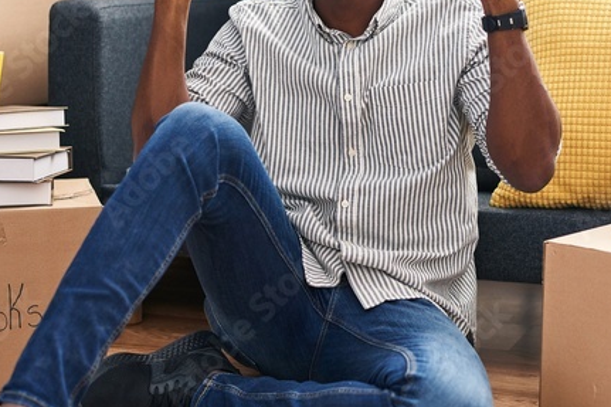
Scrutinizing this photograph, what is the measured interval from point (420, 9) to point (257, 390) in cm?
61

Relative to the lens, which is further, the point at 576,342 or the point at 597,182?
the point at 597,182

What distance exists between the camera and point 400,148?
70.7 inches

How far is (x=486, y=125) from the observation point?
1.73m

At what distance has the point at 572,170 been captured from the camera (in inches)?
83.7

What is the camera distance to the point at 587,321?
1.72m

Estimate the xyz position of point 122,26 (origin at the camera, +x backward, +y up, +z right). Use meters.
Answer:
(-2.38, 0.35, -0.36)

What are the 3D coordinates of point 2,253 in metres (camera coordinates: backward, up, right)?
(-2.03, -0.08, -0.50)

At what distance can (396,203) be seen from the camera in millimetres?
1778

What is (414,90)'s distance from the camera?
5.85 ft

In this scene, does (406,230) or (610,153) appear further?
(610,153)

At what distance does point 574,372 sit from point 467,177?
324mm

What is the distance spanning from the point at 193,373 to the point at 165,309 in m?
0.71

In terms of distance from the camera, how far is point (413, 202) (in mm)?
1784

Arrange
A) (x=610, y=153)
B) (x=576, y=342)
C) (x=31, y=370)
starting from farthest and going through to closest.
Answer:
(x=610, y=153) → (x=576, y=342) → (x=31, y=370)

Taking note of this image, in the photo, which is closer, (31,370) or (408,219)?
(31,370)

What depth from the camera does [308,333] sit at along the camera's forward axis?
1.75 meters

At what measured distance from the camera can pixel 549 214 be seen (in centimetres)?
211

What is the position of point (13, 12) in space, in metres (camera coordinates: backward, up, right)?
(-2.57, 0.40, -0.61)

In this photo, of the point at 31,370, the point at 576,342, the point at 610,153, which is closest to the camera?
the point at 31,370

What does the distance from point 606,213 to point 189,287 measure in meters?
1.02

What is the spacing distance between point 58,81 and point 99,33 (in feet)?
0.43

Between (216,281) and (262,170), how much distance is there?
0.18 metres
